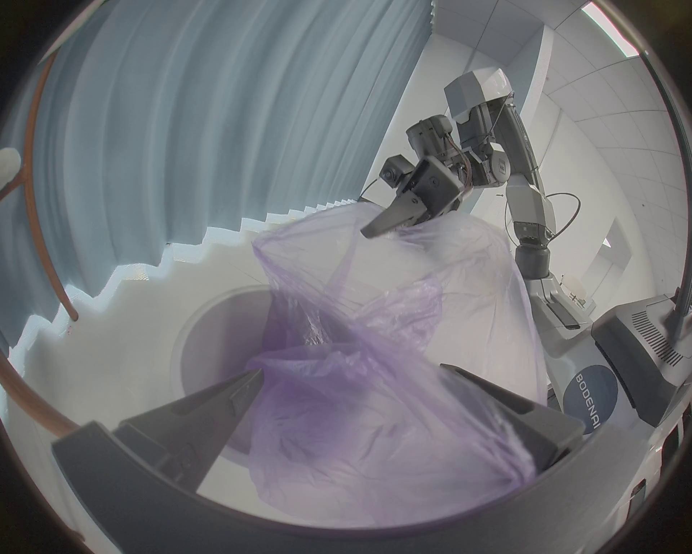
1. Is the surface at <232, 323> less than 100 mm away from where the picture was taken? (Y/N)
N
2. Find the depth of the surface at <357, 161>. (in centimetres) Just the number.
170.7
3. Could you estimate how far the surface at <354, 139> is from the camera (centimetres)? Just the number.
133.7
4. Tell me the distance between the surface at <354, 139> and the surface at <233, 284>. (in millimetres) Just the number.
1484
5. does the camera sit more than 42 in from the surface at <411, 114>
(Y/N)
Y
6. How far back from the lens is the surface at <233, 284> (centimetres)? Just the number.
54.3
